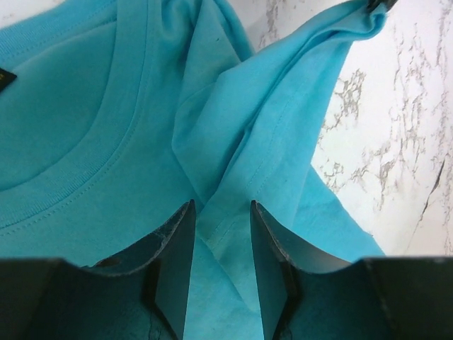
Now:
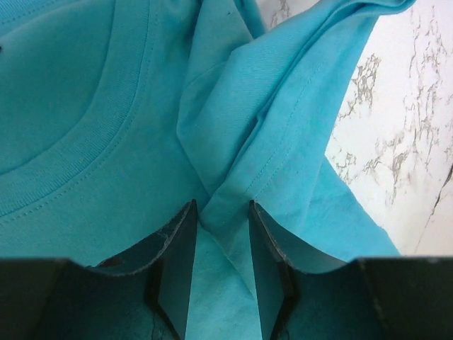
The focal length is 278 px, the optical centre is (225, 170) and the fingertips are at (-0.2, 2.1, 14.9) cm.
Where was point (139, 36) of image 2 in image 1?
[138, 61]
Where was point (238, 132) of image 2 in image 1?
[227, 144]
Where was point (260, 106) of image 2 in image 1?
[247, 121]
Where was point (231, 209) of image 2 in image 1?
[221, 216]
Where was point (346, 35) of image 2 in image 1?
[323, 57]
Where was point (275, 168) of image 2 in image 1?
[264, 177]
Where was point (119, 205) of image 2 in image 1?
[120, 212]
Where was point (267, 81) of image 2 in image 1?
[252, 98]
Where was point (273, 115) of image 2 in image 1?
[259, 128]
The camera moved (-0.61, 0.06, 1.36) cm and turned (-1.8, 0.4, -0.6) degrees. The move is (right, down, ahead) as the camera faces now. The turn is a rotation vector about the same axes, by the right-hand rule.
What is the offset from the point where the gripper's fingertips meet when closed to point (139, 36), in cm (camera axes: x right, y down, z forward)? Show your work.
In image 1: (138, 61)
Lens distortion: small
Without the rotation = (138, 61) rotated by (1.8, -0.4, 0.6) degrees = (136, 50)
Disparity in y = 50 - 36 = 14 px
Pixels from centre = 50 - 170 = -120 px
Depth = (focal length × move down - pixels from centre × move ahead) / disparity = (278 × 0.06 - (-120) × 1.36) / 14 = (16.68 - (-163.2)) / 14 = 179.88 / 14 = 12.8 cm
Right of the camera = (x - centre x) × depth / focal length = (139 - 225) × 12.8 / 278 = -4.0 cm
Down from the camera = (y - centre y) × depth / focal length = (36 - 170) × 12.8 / 278 = -6.2 cm
Offset = (right, down, depth) - fingertips = (-4.0, -6.2, 12.8) - (-0.2, 2.1, 14.9) = (-3.8, -8.3, -2.1) cm
Is that point where the fingertips would close? no
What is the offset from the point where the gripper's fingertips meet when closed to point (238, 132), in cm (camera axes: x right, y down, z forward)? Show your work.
In image 1: (227, 144)
Lens distortion: small
Without the rotation = (227, 144) rotated by (1.8, -0.4, 0.6) degrees = (225, 135)
Disparity in x = 225 - 238 = -13 px
Pixels from centre = 225 - 225 = 0 px
Depth = (focal length × move right - pixels from centre × move ahead) / disparity = (278 × (-0.61) - 0 × 1.36) / (-13) = (-169.58 - 0) / (-13) = -169.58 / (-13) = 13.0 cm
Right of the camera = (x - centre x) × depth / focal length = (238 - 225) × 13.0 / 278 = 0.6 cm
Down from the camera = (y - centre y) × depth / focal length = (132 - 170) × 13.0 / 278 = -1.8 cm
Offset = (right, down, depth) - fingertips = (0.6, -1.8, 13.0) - (-0.2, 2.1, 14.9) = (0.8, -3.9, -1.9) cm
Is that point where the fingertips would close? no
